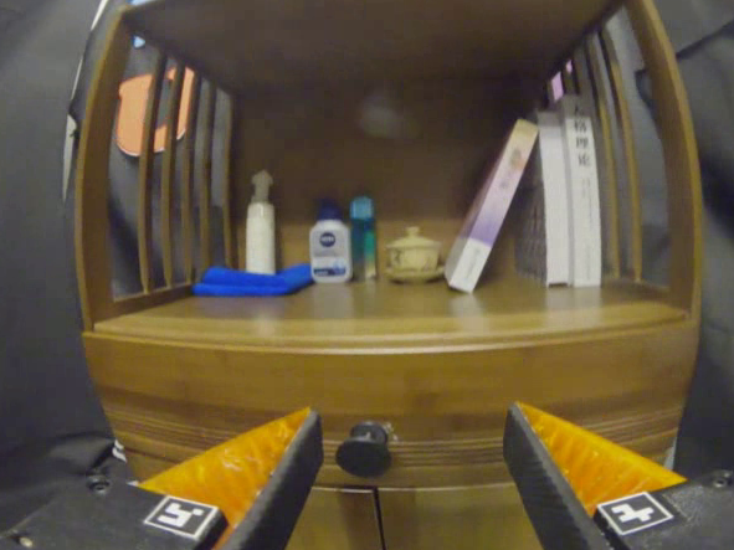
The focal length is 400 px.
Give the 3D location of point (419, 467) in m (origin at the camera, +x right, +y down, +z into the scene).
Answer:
(0.037, 0.179, 0.286)

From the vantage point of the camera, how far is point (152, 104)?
1.273ft

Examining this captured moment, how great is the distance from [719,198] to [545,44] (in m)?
0.592

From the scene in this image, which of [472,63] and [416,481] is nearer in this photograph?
[416,481]

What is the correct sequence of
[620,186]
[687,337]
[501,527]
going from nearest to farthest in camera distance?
[687,337] < [501,527] < [620,186]

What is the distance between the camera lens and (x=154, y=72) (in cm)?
38.5

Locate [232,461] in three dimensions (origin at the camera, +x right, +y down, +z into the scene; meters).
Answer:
(-0.044, 0.067, 0.108)

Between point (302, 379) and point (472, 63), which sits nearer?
point (302, 379)

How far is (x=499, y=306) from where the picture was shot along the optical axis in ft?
1.214

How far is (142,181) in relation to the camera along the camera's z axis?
0.398 metres

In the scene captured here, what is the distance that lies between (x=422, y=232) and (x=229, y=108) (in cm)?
41.1

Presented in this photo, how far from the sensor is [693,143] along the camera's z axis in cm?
22.4

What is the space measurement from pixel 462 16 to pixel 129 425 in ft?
2.049

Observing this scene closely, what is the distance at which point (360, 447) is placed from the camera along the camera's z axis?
0.254m

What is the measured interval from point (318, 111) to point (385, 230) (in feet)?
0.840

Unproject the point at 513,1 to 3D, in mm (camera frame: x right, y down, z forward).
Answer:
(150, -344, 315)

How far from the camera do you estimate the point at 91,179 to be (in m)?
0.310

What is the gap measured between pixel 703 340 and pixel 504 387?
779mm

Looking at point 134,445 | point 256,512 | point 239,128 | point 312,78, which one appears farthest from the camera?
point 239,128

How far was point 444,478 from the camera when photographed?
11.24 inches

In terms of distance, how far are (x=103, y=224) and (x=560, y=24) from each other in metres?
0.577

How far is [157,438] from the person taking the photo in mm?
315

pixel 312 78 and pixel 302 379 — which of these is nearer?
pixel 302 379
